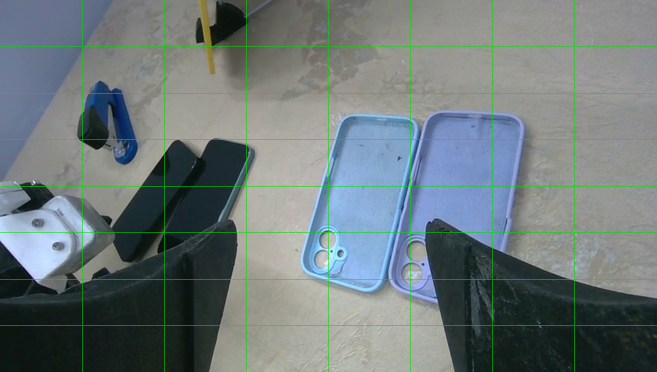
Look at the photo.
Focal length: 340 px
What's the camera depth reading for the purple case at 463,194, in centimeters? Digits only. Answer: 25.8
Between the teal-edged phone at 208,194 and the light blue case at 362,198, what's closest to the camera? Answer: light blue case
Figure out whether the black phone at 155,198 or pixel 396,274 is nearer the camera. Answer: pixel 396,274
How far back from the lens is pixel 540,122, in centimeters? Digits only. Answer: 25.3
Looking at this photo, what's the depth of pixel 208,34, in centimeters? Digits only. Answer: 34.6
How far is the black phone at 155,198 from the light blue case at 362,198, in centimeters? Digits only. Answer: 25.9
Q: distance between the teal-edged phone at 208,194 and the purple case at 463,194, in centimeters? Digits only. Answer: 25.8
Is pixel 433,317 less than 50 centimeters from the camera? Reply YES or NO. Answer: YES
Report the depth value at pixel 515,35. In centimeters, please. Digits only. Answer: 28.3
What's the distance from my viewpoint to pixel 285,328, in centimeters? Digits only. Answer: 28.7
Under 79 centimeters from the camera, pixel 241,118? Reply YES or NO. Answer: YES
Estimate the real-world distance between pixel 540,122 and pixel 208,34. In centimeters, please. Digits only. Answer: 32.1
